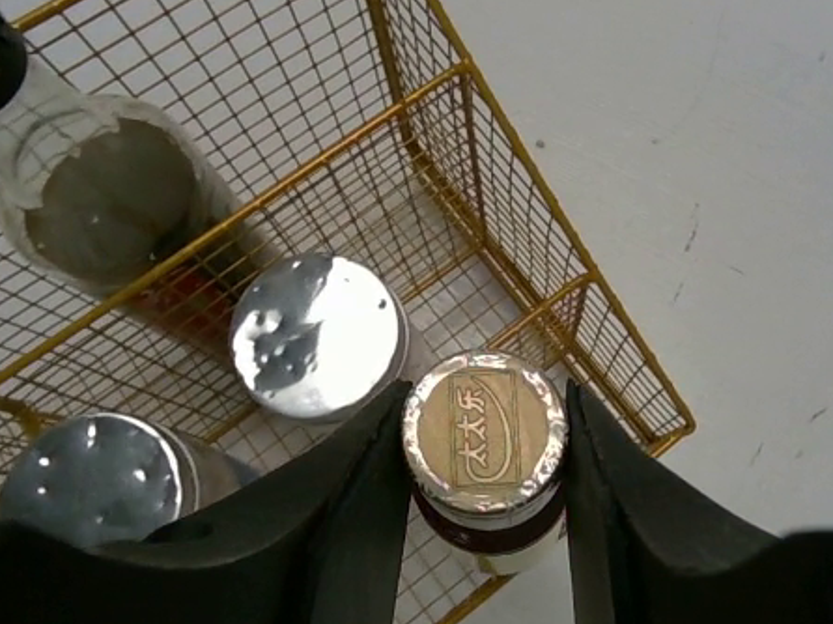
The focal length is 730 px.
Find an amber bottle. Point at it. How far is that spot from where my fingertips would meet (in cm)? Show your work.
Where the fingertips would meet: at (490, 400), depth ~ 14.9 cm
Amber bottle: at (484, 430), depth ~ 12.0 cm
Forward = object depth - fingertip depth = 12.0 - 14.9 = -2.9 cm
Right of the fingertips ~ 0.0 cm
Down from the fingertips ~ 0.2 cm
Total distance = sqrt(forward**2 + right**2 + down**2) = sqrt((-2.9)**2 + 0.0**2 + 0.2**2) = 2.9 cm
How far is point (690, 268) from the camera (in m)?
0.45
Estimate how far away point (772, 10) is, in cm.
49.4
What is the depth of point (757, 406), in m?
0.42
